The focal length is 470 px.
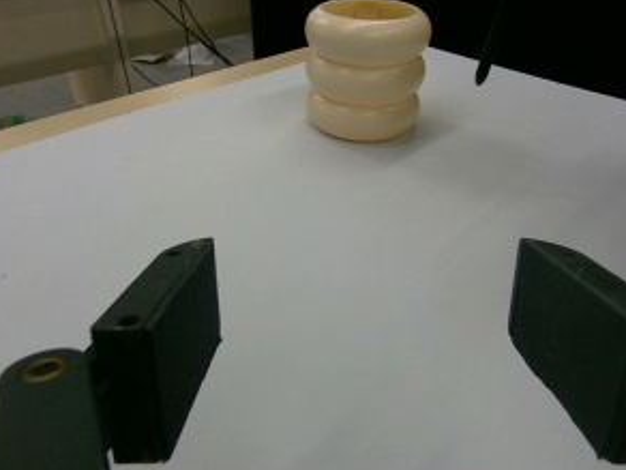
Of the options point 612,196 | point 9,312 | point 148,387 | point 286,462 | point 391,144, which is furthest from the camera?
point 391,144

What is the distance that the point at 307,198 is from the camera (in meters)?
0.333

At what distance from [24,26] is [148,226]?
1.574 metres

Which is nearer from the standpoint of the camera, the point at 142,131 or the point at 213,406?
the point at 213,406

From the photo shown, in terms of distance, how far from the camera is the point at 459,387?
21.1cm

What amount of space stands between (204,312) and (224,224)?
0.220 meters

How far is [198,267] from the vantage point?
0.089m

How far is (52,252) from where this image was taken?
0.283m

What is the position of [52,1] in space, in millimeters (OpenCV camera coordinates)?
(-816, -734, 1467)

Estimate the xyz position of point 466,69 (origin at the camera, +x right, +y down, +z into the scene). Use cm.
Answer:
(18.9, -20.3, 56.4)

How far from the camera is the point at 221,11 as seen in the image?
5.269ft

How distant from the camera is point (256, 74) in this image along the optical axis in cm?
61.1

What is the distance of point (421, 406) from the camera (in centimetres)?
20.3

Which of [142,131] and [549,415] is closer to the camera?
[549,415]

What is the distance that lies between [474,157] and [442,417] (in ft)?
0.812

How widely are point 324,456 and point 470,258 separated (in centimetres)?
15.3

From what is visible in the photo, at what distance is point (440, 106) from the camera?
468 millimetres

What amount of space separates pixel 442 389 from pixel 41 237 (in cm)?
25.4

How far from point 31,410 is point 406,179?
12.68 inches

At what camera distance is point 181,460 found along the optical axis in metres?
0.183

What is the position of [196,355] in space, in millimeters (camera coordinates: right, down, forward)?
(-21, 22, 86)

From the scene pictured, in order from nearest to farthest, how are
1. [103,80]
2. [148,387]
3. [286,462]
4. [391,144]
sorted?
1. [148,387]
2. [286,462]
3. [391,144]
4. [103,80]

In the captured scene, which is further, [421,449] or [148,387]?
[421,449]
